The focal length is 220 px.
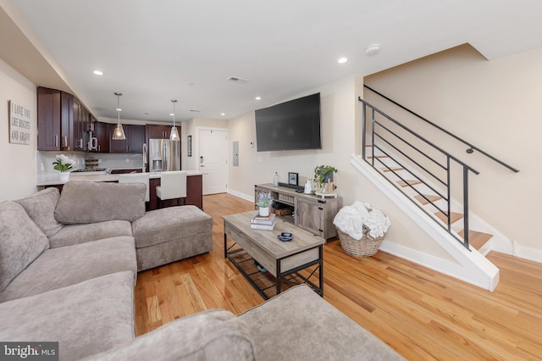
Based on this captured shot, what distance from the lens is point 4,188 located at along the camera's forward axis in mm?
2402

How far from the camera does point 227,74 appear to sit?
10.3 feet

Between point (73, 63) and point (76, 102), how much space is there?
145cm

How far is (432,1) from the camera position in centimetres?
168

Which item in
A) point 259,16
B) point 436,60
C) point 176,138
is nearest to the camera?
point 259,16

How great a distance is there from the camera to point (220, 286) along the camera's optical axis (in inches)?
82.9

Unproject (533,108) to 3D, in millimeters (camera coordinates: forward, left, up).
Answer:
(2418, -2845, 777)

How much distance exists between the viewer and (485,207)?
2.78 m

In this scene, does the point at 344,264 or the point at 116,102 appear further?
the point at 116,102

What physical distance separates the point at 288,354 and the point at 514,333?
5.93ft

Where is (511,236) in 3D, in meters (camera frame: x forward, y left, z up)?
(2.62, -2.82, -0.66)

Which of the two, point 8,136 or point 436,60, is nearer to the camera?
point 8,136

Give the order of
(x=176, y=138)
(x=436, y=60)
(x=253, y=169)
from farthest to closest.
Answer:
(x=253, y=169), (x=176, y=138), (x=436, y=60)

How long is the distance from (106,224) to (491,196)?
14.7ft

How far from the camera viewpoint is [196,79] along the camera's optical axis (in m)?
3.30

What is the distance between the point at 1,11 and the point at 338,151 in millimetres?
3571

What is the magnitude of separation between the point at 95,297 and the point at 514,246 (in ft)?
13.2

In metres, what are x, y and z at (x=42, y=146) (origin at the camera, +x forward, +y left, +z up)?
(3.19, 3.27, 0.49)

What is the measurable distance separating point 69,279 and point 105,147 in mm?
5905

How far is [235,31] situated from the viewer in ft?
6.82

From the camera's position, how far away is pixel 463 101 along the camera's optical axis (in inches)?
112

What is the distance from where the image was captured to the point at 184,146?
719 cm

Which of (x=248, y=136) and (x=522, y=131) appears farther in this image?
(x=248, y=136)
